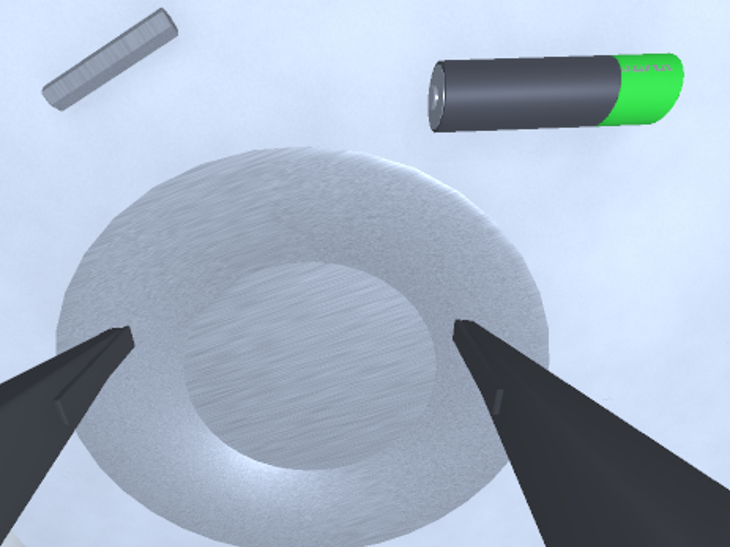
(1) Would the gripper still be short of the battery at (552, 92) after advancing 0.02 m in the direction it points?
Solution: Yes
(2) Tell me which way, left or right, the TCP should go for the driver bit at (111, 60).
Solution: Left
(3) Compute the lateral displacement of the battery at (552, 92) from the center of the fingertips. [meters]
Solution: 0.068 m to the right
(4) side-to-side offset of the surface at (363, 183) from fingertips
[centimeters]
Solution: 1.8 cm to the right
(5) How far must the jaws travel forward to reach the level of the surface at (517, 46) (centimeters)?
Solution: 5.4 cm
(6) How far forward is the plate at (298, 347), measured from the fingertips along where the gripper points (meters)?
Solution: 0.047 m
